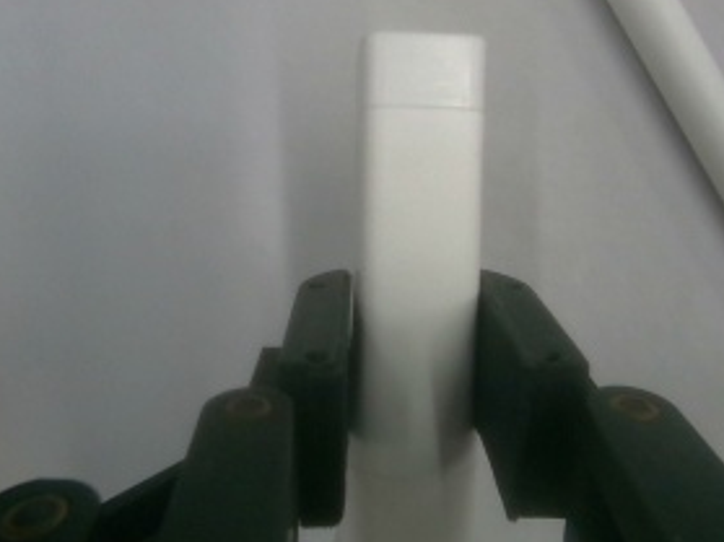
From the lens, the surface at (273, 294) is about 14.7 cm away.
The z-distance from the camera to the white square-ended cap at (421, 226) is 8.4 cm.
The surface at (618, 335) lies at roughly 15.4 cm from the camera.
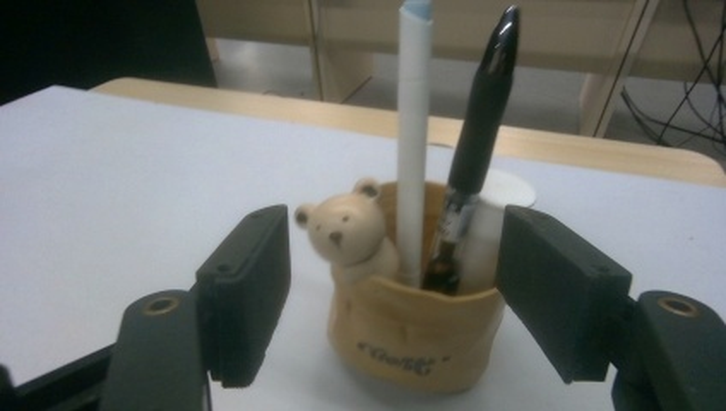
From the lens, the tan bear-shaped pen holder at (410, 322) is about 14.0 cm away.
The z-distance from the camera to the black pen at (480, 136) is 11.6 cm.
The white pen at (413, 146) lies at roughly 15.7 cm from the camera.
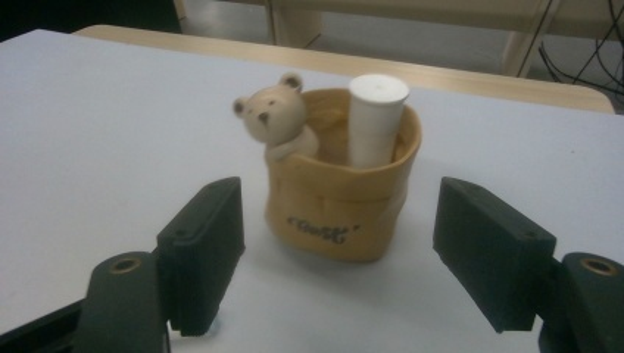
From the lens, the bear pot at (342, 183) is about 14.2 cm away.
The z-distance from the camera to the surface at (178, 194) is 24.0 cm.
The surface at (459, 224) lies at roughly 8.7 cm from the camera.
